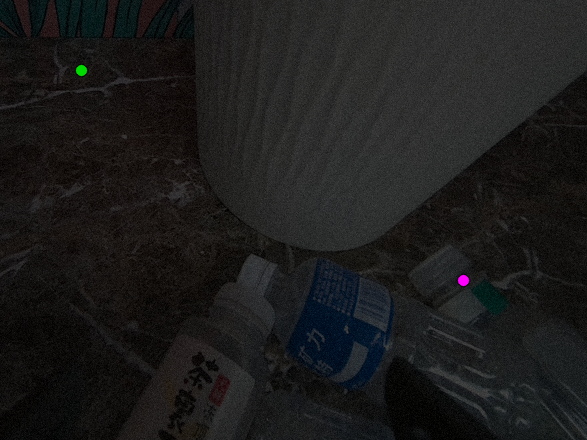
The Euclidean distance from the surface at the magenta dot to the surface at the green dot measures 40.8cm.
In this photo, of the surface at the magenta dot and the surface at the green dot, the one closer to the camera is the surface at the magenta dot.
